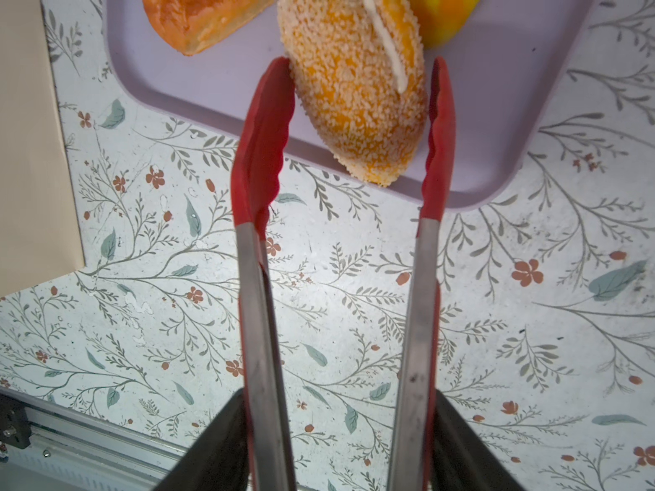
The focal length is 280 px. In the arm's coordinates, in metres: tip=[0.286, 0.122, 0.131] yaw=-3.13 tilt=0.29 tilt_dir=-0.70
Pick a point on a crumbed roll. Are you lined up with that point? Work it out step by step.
Crumbed roll: pixel (358, 87)
Where the gripper would land: (372, 271)
Error right in the picture ≈ -0.004 m
Error up in the picture ≈ 0.103 m
Picture right, in the arm's axes = (cos(yaw), sin(yaw)) = (cos(-3.13), sin(-3.13)) = (-1.000, -0.012)
Picture up, in the arm's axes = (-sin(yaw), cos(yaw)) = (0.012, -1.000)
Move = error right * picture right + error up * picture up = -0.004 * (-1.000, -0.012) + 0.103 * (0.012, -1.000) = (0.005, -0.103) m
Goal = tip + move = (0.286, 0.122) + (0.005, -0.103) = (0.291, 0.019) m
Distance to move = sqrt(0.005^2 + (-0.103)^2) = 0.103 m
Lined up (within 0.02 m)? 0.103 >= 0.02, so no
